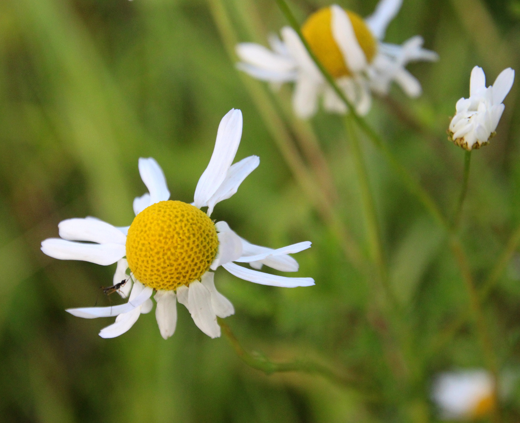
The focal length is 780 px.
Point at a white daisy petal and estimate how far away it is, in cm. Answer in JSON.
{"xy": [220, 156], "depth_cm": 6.8}
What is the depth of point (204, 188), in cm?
7.0
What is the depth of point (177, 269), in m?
0.065
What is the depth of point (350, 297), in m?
0.099
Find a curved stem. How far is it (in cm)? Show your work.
Position in the image: (282, 366)
Edge pixels: (216, 320), (353, 383)
Size in pixels = √((353 - 216)² + (383 - 320)²) = 151 px
True size ≈ 1.3 cm
Depth = focal length · true size / size in pixels = 780 · 1.3 / 151 = 6.7 cm
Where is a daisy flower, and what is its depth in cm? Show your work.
Position in the image: (177, 246)
Edge pixels: (69, 309), (310, 242)
Size in pixels = √((310 - 69)² + (309 - 242)²) = 250 px
True size ≈ 2.1 cm
Depth = focal length · true size / size in pixels = 780 · 2.1 / 250 = 6.6 cm
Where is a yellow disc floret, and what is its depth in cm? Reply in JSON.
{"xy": [171, 245], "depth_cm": 6.5}
